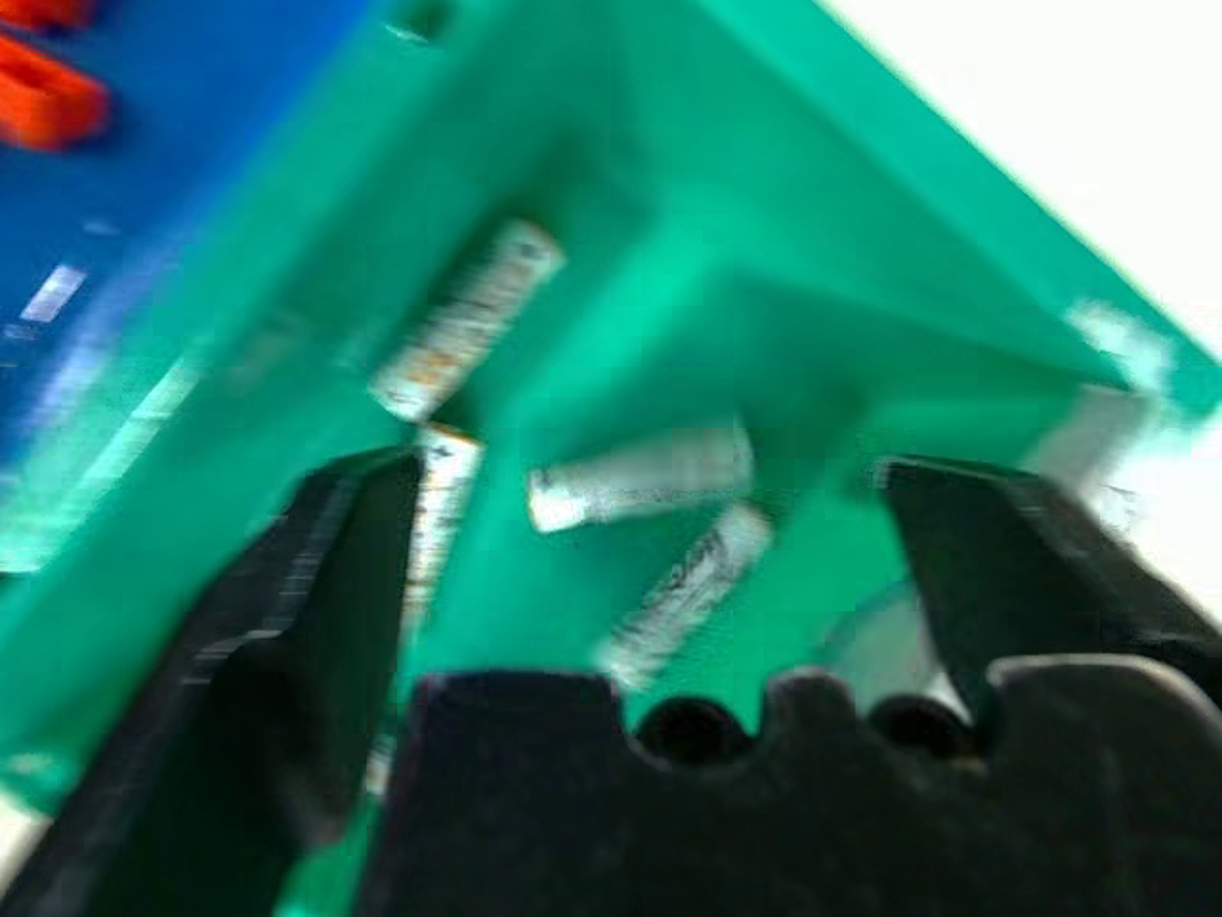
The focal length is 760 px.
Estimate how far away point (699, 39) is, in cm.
9.3
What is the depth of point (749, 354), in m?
0.18
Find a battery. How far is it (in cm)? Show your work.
Pixel: (489, 291)
Opposite edges: (391, 412), (541, 231)
Apparent size = sqrt((541 - 391)^2 + (412 - 231)^2) = 235 px
Actual size ≈ 5.3 cm
Distance = focal length * actual size / apparent size = 760 * 5.3 / 235 = 17.1 cm
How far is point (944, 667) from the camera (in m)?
0.09
